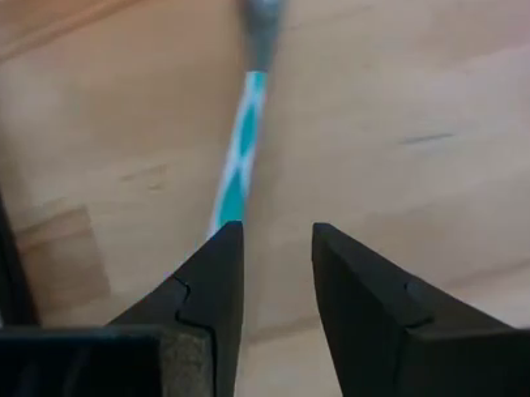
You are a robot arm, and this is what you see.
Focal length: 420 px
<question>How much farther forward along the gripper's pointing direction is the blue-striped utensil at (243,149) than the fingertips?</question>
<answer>6 cm</answer>
